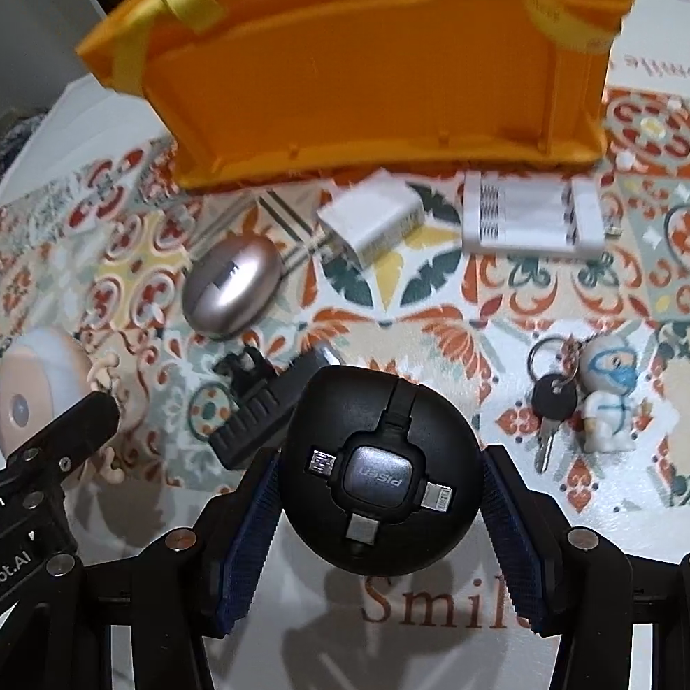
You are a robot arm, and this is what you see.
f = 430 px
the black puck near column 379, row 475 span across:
2.0 in
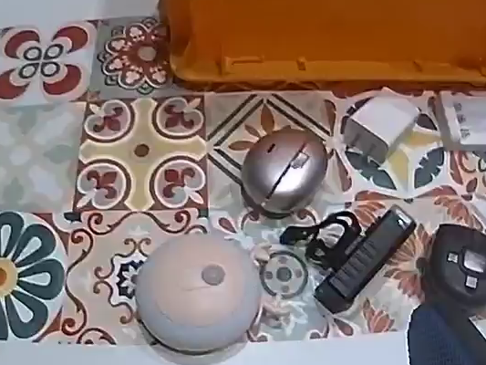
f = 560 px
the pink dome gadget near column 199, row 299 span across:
2.8 in
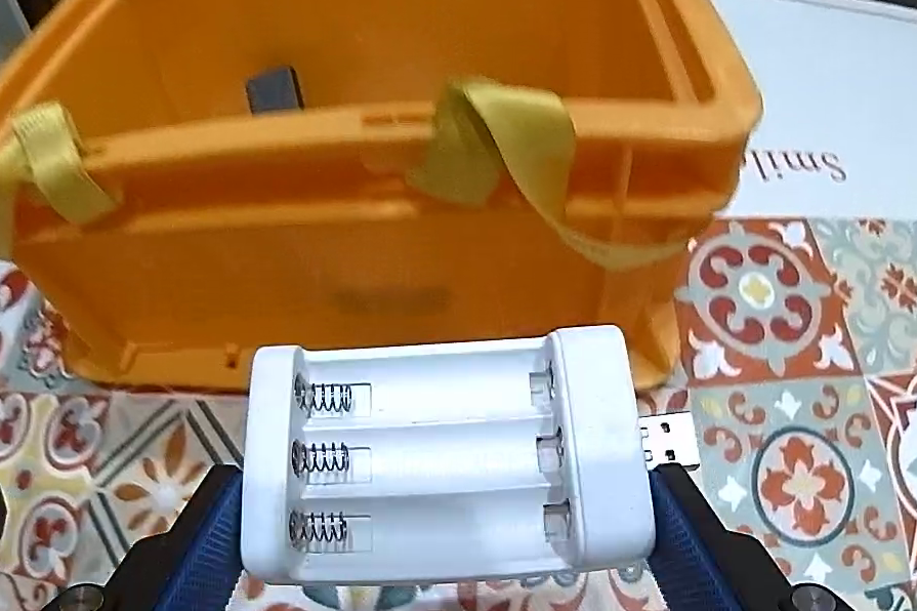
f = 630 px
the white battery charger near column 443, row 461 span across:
1.8 in
